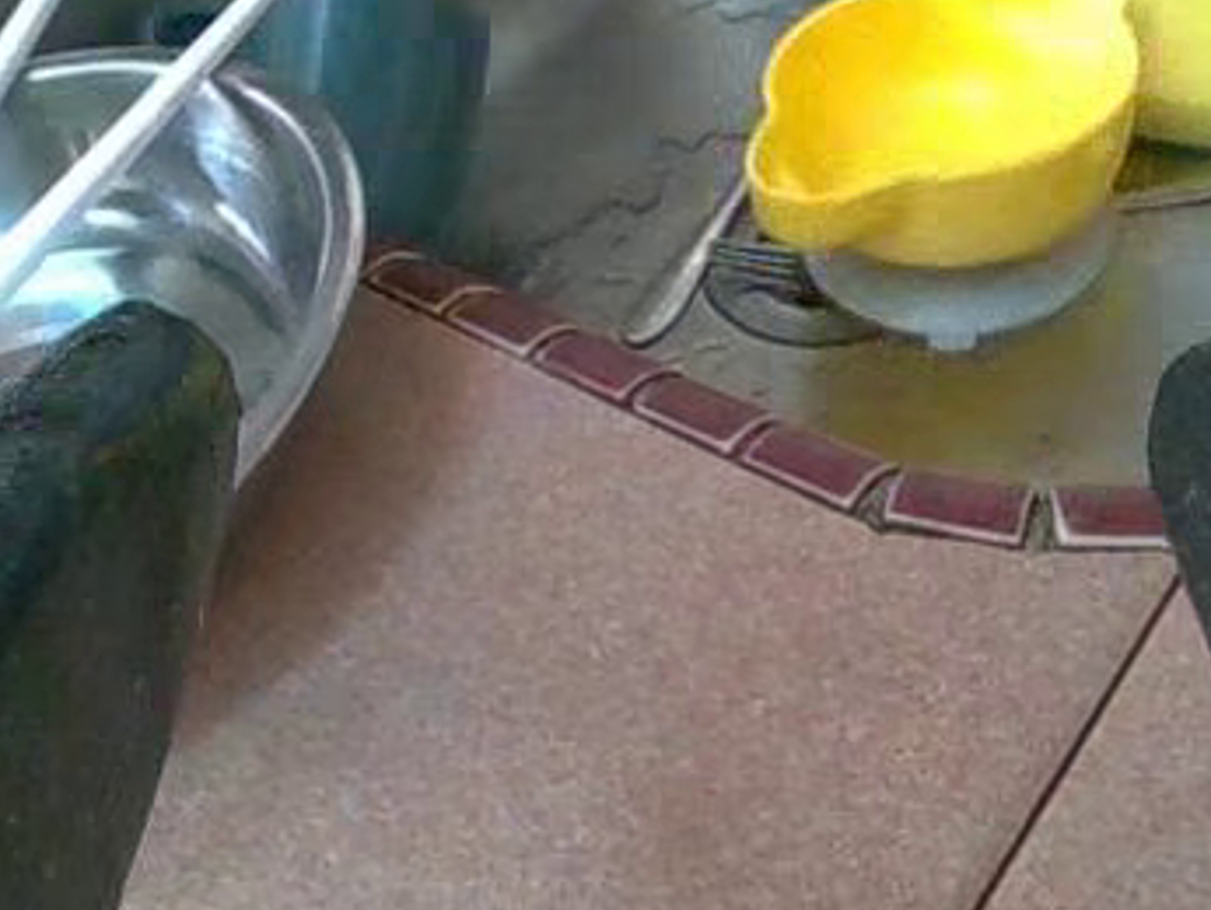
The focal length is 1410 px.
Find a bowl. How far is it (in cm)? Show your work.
Location: (946, 106)
Edges: (763, 91), (1129, 124)
Apparent size = sqrt((1129 - 763)**2 + (124 - 91)**2) = 367 px
Real size ~ 10.6 cm
Distance = focal length * real size / apparent size = 1410 * 10.6 / 367 = 40.7 cm
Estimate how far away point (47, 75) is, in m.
0.266
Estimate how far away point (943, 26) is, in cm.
43.8
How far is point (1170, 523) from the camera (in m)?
0.096
